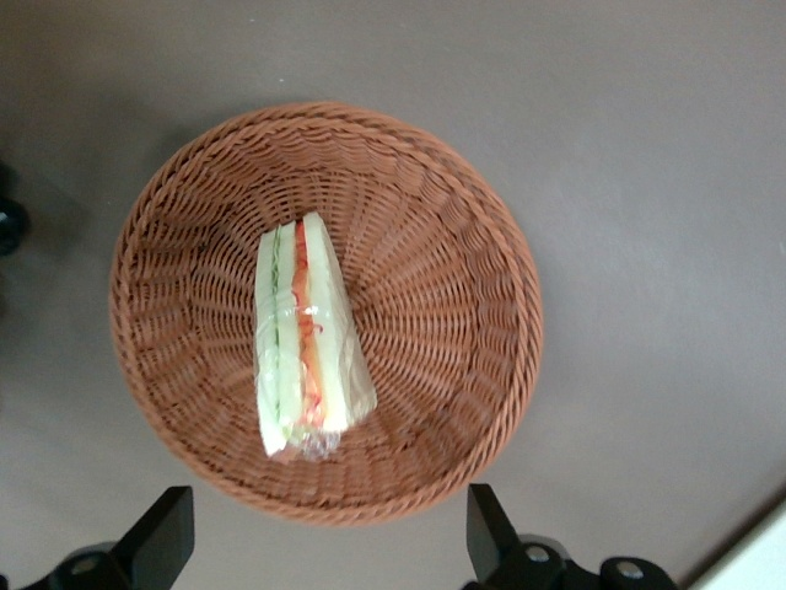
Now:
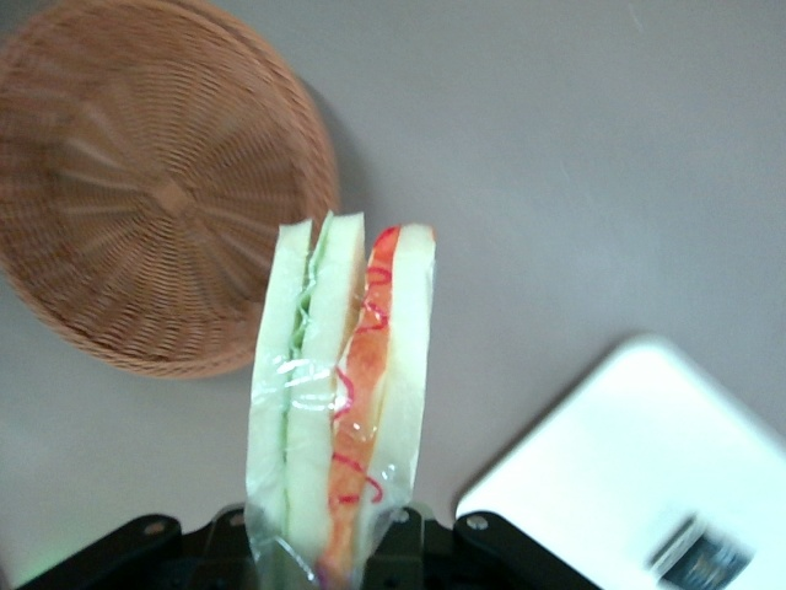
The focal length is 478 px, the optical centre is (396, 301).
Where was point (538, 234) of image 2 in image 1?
[752, 324]
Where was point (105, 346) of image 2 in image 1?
[265, 494]
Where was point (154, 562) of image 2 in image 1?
on the gripper
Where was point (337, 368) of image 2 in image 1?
moved
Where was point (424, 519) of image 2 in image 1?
on the gripper
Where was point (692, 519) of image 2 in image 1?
out of view
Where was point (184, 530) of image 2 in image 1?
out of view
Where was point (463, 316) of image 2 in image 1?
[662, 420]
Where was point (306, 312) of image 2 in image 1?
moved
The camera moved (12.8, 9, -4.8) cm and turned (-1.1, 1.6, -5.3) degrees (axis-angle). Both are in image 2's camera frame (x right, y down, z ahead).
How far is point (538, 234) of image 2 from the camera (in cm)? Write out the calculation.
In image 1: (752, 324)
Lens distortion: small
Corrected for the turn = (752, 324) rotated by (1.1, -1.6, 5.3) degrees = (728, 346)
Disparity in x = 728 - 538 = 190 px
Pixels from centre = 728 - 396 = 332 px
Depth = (focal length * move right - pixels from centre * move ahead) / disparity = (478 * 12.8 - 332 * (-4.8)) / 190 = (6118.4 - (-1593.6)) / 190 = 7712 / 190 = 40.6 cm
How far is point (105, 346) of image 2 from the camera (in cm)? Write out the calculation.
In image 1: (265, 494)
Lens distortion: small
Corrected for the turn = (265, 494) rotated by (1.1, -1.6, 5.3) degrees = (235, 472)
Disparity in x = 235 - 105 = 130 px
Pixels from centre = 235 - 396 = -161 px
Depth = (focal length * move right - pixels from centre * move ahead) / disparity = (478 * 12.8 - (-161) * (-4.8)) / 130 = (6118.4 - 772.8) / 130 = 5345.6 / 130 = 41.1 cm
